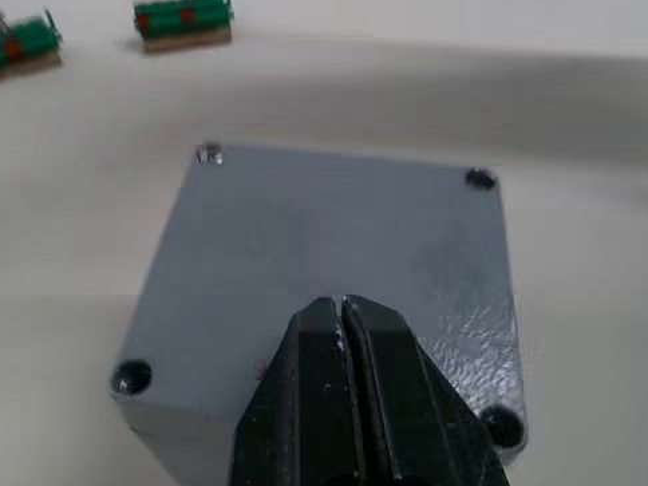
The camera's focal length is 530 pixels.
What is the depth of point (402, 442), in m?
0.061
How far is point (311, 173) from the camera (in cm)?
12.8
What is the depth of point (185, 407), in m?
0.097
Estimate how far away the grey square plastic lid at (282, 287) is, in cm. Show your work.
True size ≈ 7.6 cm
Edge pixels: (144, 292), (509, 279)
Apparent size = sqrt((509 - 144)^2 + (292 - 279)^2) = 365 px
Distance = focal length * true size / apparent size = 530 * 7.6 / 365 = 11.0 cm
